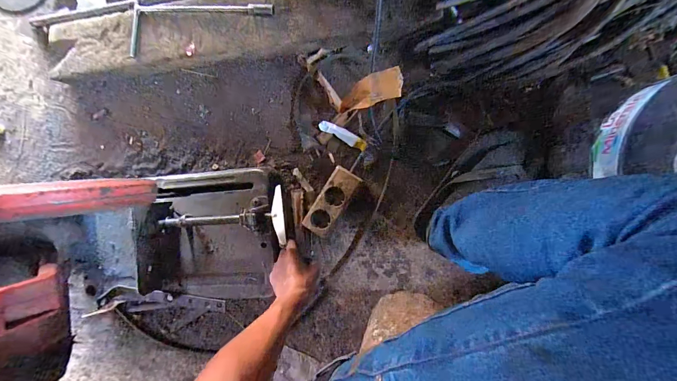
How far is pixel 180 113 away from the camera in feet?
2.324

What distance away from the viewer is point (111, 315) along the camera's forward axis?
749 mm

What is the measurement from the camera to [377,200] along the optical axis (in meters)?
0.638

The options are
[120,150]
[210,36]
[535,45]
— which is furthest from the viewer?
[120,150]

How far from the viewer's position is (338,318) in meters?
0.664

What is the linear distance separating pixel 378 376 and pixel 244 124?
0.575 metres

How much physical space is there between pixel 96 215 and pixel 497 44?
0.852 meters

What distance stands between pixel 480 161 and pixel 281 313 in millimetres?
437

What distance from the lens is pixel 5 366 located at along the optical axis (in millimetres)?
383

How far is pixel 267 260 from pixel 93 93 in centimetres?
56.5

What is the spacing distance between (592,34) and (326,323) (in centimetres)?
71.5

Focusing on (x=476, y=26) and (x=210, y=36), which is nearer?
(x=476, y=26)

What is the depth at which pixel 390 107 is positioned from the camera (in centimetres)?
59.8

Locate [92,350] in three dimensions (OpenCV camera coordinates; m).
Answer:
(-0.609, 0.396, 0.775)

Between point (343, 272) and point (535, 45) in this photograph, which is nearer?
point (535, 45)

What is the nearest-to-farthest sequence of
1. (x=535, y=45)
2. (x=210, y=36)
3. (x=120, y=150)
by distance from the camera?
(x=535, y=45), (x=210, y=36), (x=120, y=150)

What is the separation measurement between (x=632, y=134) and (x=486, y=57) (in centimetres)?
26.7

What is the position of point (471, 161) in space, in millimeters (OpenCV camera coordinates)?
(251, -55, 592)

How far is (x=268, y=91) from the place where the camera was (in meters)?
0.672

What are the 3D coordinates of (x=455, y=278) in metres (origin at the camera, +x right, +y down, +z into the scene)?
(0.229, 0.172, 0.616)

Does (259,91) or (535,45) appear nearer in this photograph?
(535,45)

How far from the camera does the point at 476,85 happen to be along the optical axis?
1.898 ft

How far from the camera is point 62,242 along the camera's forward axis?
1.395ft
